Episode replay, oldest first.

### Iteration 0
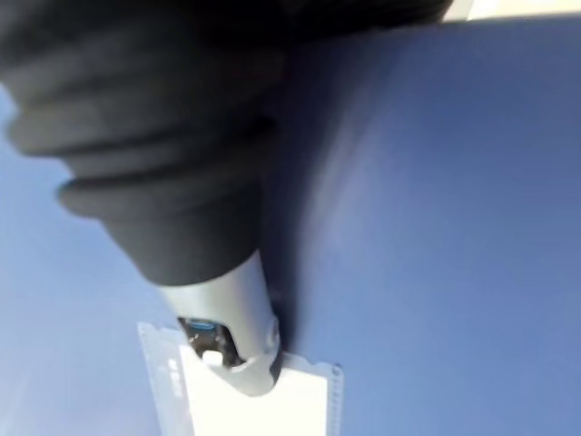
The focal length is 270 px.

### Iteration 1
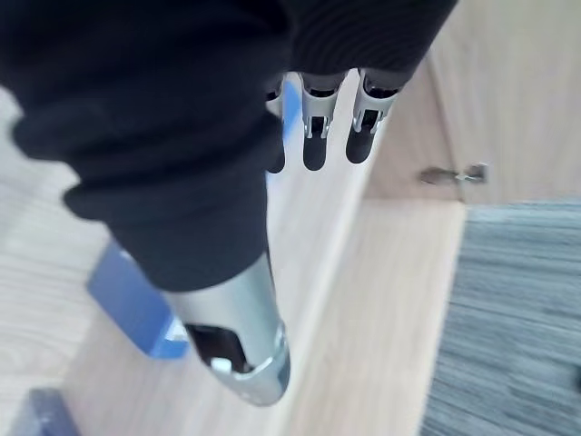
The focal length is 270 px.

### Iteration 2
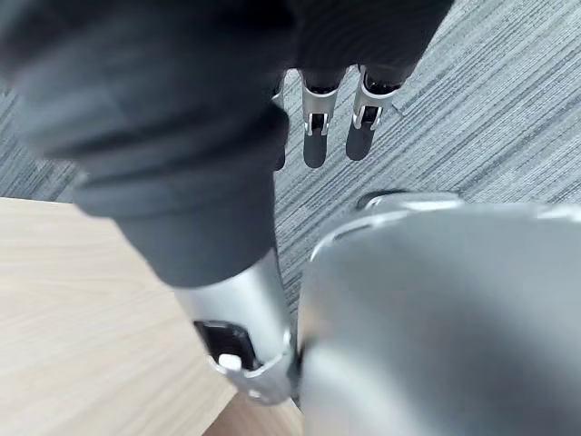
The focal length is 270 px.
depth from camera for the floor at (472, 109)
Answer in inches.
About 21 inches.

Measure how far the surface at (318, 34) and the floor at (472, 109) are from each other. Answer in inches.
About 25 inches.

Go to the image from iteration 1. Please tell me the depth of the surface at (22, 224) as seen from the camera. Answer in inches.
About 13 inches.

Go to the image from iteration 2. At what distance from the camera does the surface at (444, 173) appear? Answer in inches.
About 22 inches.

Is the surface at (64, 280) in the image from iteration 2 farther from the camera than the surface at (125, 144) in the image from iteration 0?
Yes.

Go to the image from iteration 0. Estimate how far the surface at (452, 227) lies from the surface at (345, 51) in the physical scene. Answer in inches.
About 2 inches.

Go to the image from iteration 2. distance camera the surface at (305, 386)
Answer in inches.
About 4 inches.

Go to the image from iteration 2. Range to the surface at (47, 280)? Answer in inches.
About 15 inches.

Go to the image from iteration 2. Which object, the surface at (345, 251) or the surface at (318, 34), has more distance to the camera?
The surface at (345, 251).

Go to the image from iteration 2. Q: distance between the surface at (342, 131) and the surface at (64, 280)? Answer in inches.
About 23 inches.

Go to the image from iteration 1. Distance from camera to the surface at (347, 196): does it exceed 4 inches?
Yes.

